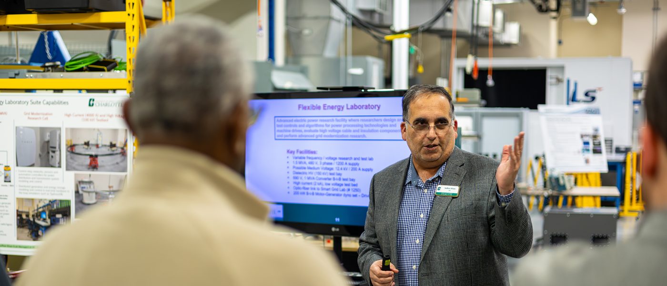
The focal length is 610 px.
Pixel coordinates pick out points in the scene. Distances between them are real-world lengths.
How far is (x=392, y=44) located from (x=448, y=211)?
4.46 m

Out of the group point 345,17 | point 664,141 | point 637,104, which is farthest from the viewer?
point 637,104

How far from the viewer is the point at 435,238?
92.0 inches

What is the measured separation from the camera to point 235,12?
7.61 m

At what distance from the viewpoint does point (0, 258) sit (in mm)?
1802

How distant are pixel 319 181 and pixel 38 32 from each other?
1.85m

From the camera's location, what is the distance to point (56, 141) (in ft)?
8.95

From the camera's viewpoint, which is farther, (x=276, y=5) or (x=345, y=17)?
(x=345, y=17)

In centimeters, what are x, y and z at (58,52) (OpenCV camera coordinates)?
(-142, -47, 314)

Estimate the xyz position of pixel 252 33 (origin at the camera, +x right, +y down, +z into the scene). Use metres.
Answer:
(-1.00, -1.35, 7.55)

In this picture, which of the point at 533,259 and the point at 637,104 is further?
the point at 637,104

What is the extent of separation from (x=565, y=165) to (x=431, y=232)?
5.80m

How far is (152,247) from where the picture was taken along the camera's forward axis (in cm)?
79

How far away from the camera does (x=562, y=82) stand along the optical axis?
1278cm

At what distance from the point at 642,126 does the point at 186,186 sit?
0.66 metres

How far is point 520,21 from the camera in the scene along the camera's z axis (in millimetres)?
16656

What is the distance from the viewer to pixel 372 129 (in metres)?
2.67

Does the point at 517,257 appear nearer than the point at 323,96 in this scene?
Yes

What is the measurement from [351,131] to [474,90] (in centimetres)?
597

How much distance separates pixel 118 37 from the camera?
703cm

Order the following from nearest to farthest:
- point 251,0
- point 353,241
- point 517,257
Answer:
1. point 517,257
2. point 353,241
3. point 251,0

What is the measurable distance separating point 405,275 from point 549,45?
50.1ft

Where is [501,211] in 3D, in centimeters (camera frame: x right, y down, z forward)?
(61, 25, 221)
